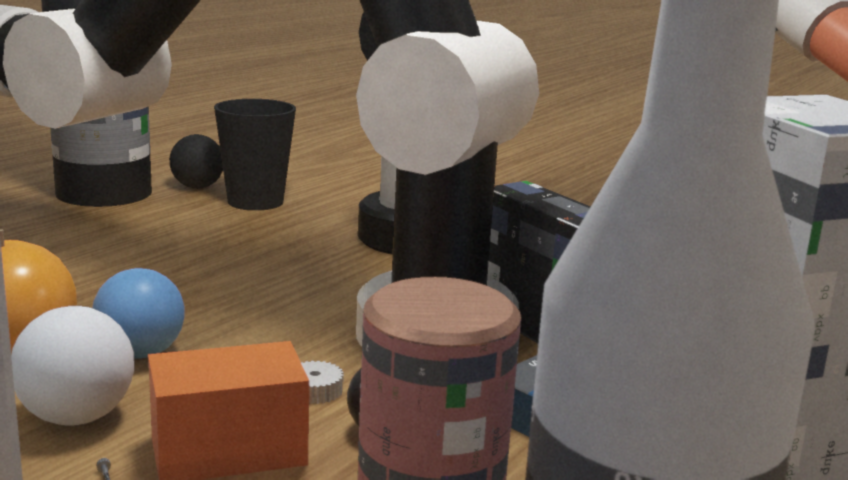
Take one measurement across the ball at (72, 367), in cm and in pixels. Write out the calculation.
Physical size ~ 6.3 cm
Edges: (67, 307), (78, 424)
Apparent size = sqrt((78 - 67)**2 + (424 - 307)**2) = 118 px
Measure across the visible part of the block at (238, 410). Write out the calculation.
Physical size ~ 7.9 cm
Edges: (151, 419), (308, 404)
Apparent size = sqrt((308 - 151)**2 + (419 - 404)**2) = 158 px
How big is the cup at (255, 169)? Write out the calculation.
Physical size ~ 11.1 cm
Edges: (255, 98), (255, 210)
Apparent size = 210 - 98 = 112 px
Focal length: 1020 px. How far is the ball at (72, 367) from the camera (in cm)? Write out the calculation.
Distance from the camera = focal length * physical size / apparent size = 1020 * 6.3 / 118 = 54.5 cm
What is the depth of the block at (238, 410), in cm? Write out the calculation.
Distance from the camera = focal length * physical size / apparent size = 1020 * 7.9 / 158 = 51.0 cm
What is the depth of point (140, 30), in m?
0.719
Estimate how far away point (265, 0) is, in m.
2.463
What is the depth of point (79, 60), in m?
0.719
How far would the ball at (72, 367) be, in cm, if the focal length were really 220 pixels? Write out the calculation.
Distance from the camera = focal length * physical size / apparent size = 220 * 6.3 / 118 = 11.7 cm
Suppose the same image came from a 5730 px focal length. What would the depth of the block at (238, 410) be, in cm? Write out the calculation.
Distance from the camera = focal length * physical size / apparent size = 5730 * 7.9 / 158 = 286.5 cm
